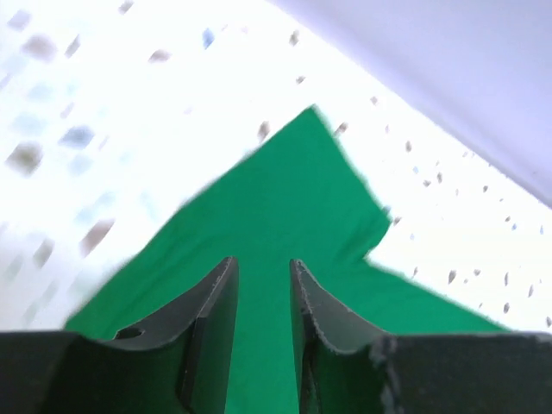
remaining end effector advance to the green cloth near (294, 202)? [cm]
15.7
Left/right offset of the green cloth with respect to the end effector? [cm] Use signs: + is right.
+2.3
